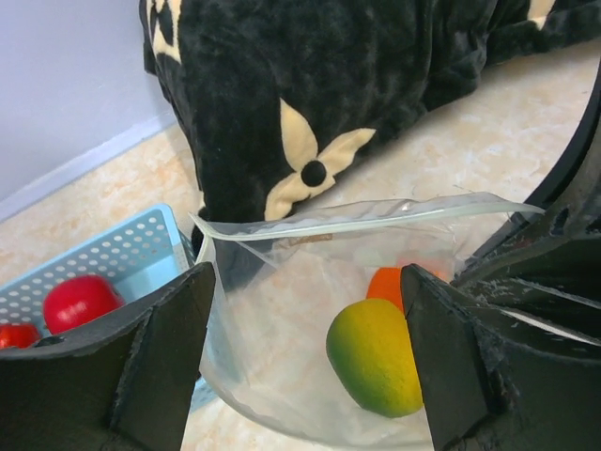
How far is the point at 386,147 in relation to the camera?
18.72 inches

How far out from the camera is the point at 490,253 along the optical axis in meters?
0.146

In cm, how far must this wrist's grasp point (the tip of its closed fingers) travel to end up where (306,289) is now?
25.3

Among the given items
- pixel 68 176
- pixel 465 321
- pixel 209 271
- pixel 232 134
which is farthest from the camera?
pixel 68 176

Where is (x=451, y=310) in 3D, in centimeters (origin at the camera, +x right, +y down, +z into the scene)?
(3.9, 2.2, 9.7)

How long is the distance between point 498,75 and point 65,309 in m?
0.598

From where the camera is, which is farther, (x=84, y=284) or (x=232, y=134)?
(x=84, y=284)

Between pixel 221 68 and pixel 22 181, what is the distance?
46.6cm

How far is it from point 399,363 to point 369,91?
277 millimetres

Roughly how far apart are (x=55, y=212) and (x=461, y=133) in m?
0.606

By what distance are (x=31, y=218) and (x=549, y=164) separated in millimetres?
733

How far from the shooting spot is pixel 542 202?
0.399 ft

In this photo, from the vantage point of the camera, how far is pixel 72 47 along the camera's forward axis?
0.498 m

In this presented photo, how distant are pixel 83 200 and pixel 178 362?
0.558 metres

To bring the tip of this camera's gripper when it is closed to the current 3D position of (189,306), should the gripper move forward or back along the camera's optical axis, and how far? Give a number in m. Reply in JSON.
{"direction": "back", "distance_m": 0.029}

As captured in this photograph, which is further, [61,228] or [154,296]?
[61,228]

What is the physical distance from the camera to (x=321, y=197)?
461 mm

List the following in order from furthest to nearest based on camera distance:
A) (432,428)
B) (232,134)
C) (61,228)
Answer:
(61,228)
(232,134)
(432,428)

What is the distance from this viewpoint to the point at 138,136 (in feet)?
2.014

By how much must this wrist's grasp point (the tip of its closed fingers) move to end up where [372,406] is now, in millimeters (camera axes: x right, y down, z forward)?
(39, 89, 69)

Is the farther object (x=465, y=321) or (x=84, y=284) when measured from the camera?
(x=84, y=284)

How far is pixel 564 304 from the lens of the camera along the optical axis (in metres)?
0.134

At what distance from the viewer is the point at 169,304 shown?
10.3 centimetres

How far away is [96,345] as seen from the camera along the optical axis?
0.071m

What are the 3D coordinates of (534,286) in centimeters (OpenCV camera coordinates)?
(8.6, 2.2, 13.6)

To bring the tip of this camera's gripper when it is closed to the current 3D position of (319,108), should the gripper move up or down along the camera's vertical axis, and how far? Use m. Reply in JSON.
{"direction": "up", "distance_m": 0.136}

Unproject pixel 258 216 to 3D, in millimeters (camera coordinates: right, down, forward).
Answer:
(-48, -10, 380)
